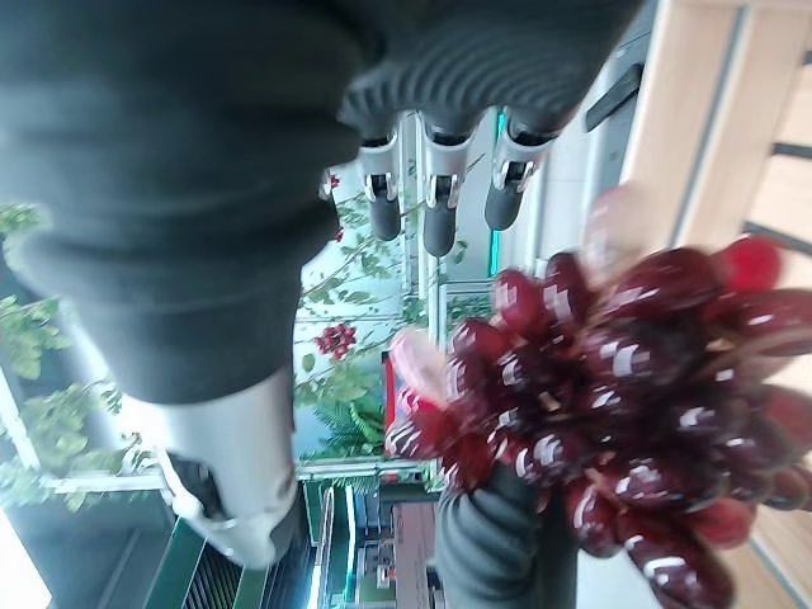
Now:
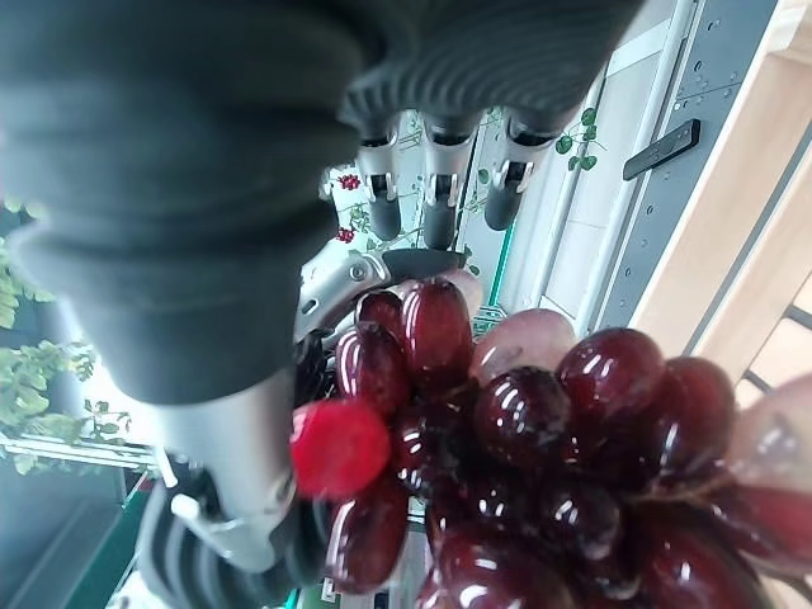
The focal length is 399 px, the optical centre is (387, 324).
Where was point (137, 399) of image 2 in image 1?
on the gripper
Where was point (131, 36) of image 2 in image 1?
on the gripper
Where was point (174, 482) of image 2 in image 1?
on the gripper
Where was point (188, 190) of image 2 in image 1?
on the gripper
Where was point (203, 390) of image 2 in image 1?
on the gripper
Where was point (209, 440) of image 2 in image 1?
on the gripper
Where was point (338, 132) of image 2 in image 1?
on the gripper
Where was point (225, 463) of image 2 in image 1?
on the gripper
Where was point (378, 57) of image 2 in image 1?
on the gripper
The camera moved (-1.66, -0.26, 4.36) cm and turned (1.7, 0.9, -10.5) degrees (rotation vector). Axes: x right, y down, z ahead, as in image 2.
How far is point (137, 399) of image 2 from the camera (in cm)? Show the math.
Same point in image 1: it moves with the camera, so can't triangulate
Depth ≈ 6.5 cm
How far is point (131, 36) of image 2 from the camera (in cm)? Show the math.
Same point in image 1: it moves with the camera, so can't triangulate
Depth ≈ 3.8 cm
